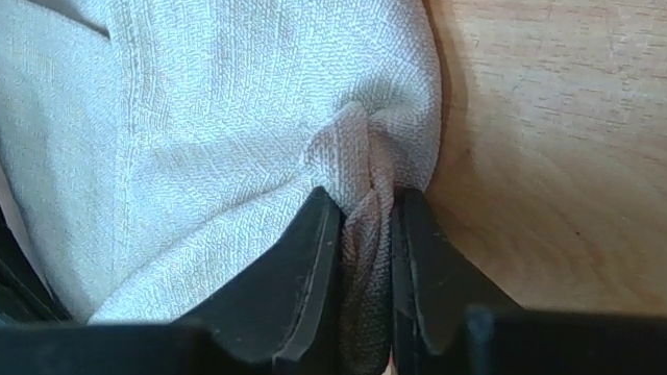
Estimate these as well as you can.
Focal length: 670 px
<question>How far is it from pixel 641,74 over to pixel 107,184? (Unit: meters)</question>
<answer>0.176 metres</answer>
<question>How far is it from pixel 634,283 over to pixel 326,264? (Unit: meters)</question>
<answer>0.059 metres</answer>
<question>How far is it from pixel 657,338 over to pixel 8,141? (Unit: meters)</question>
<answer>0.285 metres</answer>
